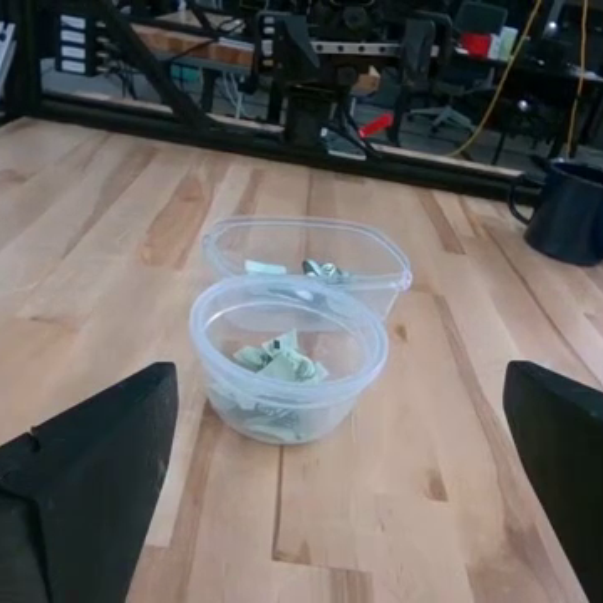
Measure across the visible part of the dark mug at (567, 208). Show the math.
Real size ≈ 11.4 cm
Opposite edges: (544, 254), (589, 166)
Apparent size = sqrt((589 - 544)^2 + (254 - 166)^2) = 99 px
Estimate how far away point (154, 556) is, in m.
0.224
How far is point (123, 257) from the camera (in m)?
0.428
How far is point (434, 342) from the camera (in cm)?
40.3
